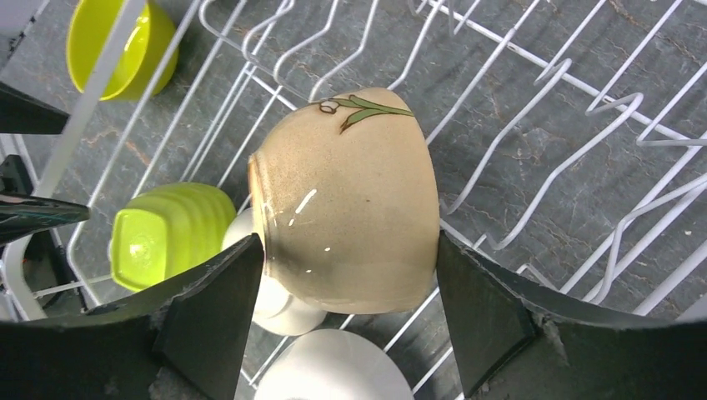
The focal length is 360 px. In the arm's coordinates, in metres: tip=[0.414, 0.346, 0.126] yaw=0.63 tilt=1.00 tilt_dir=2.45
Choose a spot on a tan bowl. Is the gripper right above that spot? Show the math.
Tan bowl: at (342, 175)
Where the gripper would land: (347, 241)
Gap right in the image ~ 0.006 m
Gap up in the image ~ 0.025 m
Image right, in the arm's axes = (cos(yaw), sin(yaw)) = (cos(0.63), sin(0.63)) = (0.808, 0.589)
Image up, in the arm's axes = (-sin(yaw), cos(yaw)) = (-0.589, 0.808)
Move = gap right * image right + gap up * image up = 0.006 * (0.808, 0.589) + 0.025 * (-0.589, 0.808) = (-0.010, 0.024) m
New position = tip + move = (0.414, 0.346) + (-0.010, 0.024) = (0.404, 0.370) m
Length of the move = sqrt((-0.010)**2 + 0.024**2) = 0.026 m
Lined up (within 0.02 m)? 0.026 >= 0.02, so no
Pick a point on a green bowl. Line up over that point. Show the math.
Green bowl: at (170, 225)
Where the gripper would land: (347, 241)
Gap right in the image ~ -0.153 m
Gap up in the image ~ 0.008 m
Image right, in the arm's axes = (cos(yaw), sin(yaw)) = (cos(0.63), sin(0.63)) = (0.808, 0.589)
Image up, in the arm's axes = (-sin(yaw), cos(yaw)) = (-0.589, 0.808)
Move = gap right * image right + gap up * image up = -0.153 * (0.808, 0.589) + 0.008 * (-0.589, 0.808) = (-0.128, -0.084) m
New position = tip + move = (0.414, 0.346) + (-0.128, -0.084) = (0.286, 0.262) m
Length of the move = sqrt((-0.128)**2 + (-0.084)**2) = 0.153 m
Lined up before the move (within 0.02 m)? 0.153 >= 0.02, so no
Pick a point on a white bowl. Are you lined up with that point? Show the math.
White bowl: at (332, 366)
Where the gripper would land: (347, 241)
Gap right in the image ~ -0.035 m
Gap up in the image ~ -0.076 m
Image right, in the arm's axes = (cos(yaw), sin(yaw)) = (cos(0.63), sin(0.63)) = (0.808, 0.589)
Image up, in the arm's axes = (-sin(yaw), cos(yaw)) = (-0.589, 0.808)
Move = gap right * image right + gap up * image up = -0.035 * (0.808, 0.589) + (-0.076) * (-0.589, 0.808) = (0.016, -0.082) m
New position = tip + move = (0.414, 0.346) + (0.016, -0.082) = (0.430, 0.264) m
Length of the move = sqrt(0.016**2 + (-0.082)**2) = 0.084 m
Lined up (within 0.02 m)? 0.084 >= 0.02, so no
